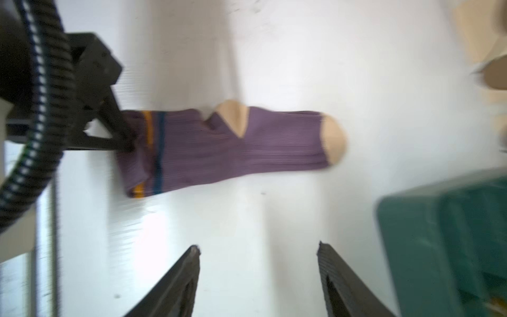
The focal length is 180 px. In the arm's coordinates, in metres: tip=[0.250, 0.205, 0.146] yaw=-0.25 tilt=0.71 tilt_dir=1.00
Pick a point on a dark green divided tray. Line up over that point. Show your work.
Dark green divided tray: at (458, 247)
Where the gripper would land: (229, 220)
Gap right in the image ≈ 0.257 m
Gap up in the image ≈ -0.030 m
Image right, in the arm's axes = (cos(yaw), sin(yaw)) = (cos(-0.25), sin(-0.25)) = (0.969, -0.247)
Image up, in the arm's axes = (-sin(yaw), cos(yaw)) = (0.247, 0.969)
Move = gap right * image right + gap up * image up = 0.257 * (0.969, -0.247) + (-0.030) * (0.247, 0.969) = (0.242, -0.093) m
Goal = tip + move = (0.250, 0.205) + (0.242, -0.093) = (0.492, 0.112) m
Distance to move = sqrt(0.242^2 + (-0.093)^2) = 0.259 m
Lined up already (within 0.02 m)? 0.259 >= 0.02, so no
